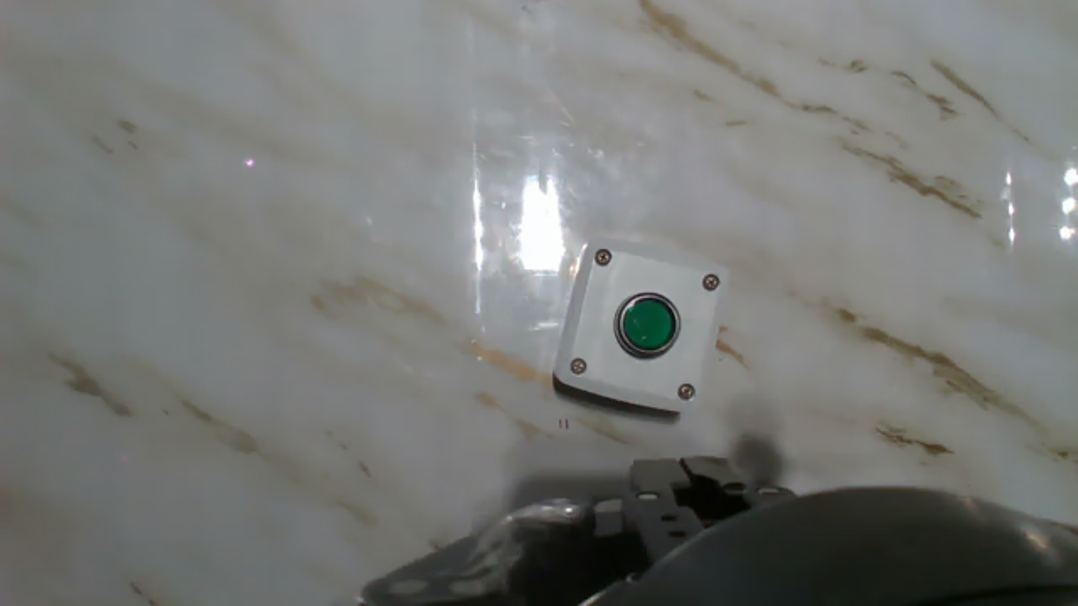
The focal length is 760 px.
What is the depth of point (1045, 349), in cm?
43.7
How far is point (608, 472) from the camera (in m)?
0.427
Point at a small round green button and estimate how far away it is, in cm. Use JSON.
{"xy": [649, 322], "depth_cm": 35.0}
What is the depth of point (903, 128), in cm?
43.9
